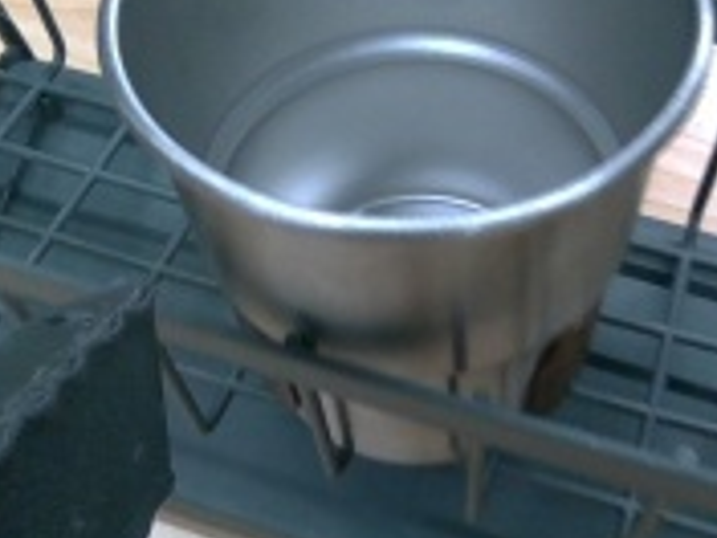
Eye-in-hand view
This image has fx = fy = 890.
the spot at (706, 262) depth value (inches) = 7.6
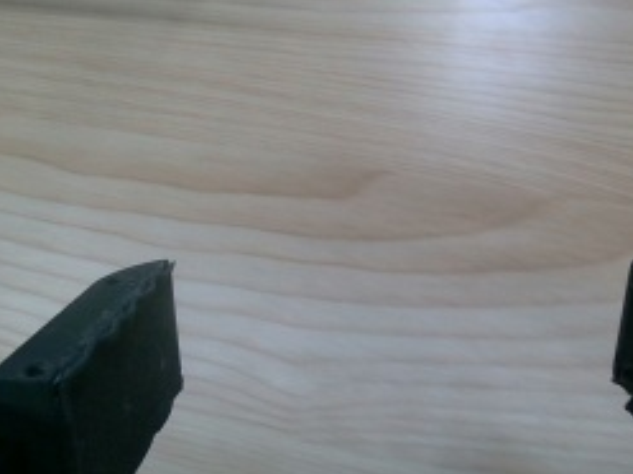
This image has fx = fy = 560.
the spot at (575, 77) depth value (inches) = 7.6
